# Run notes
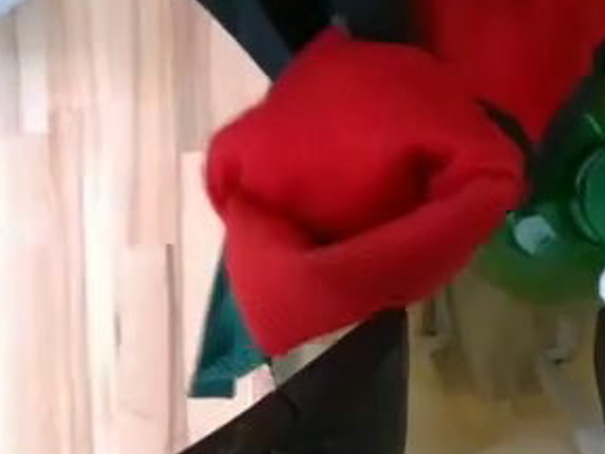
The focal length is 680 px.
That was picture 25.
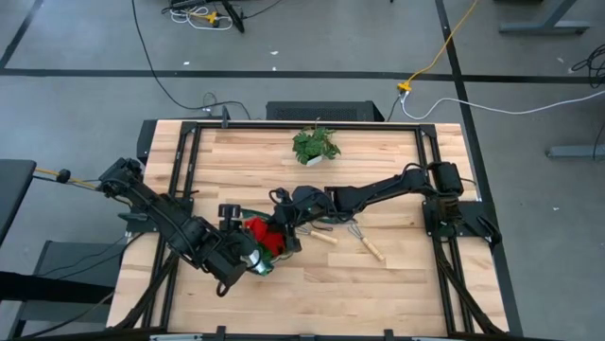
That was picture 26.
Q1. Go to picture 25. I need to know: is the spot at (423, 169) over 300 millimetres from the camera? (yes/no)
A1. no

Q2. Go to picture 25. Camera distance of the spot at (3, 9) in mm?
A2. 454

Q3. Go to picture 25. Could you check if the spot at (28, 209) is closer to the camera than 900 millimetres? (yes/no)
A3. yes

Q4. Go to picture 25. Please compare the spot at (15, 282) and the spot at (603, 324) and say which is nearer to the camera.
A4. spot at (603, 324)

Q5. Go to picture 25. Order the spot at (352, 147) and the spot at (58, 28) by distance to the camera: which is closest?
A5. spot at (352, 147)

